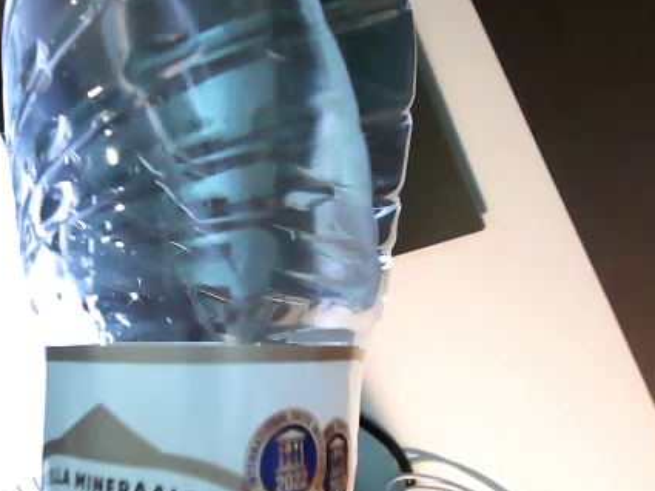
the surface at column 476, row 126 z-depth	24.3 centimetres.
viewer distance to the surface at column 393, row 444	36.2 centimetres.
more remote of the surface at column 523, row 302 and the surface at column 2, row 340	The surface at column 523, row 302.
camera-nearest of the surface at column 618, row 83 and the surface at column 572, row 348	The surface at column 618, row 83.
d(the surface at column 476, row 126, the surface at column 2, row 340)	19.7 centimetres.
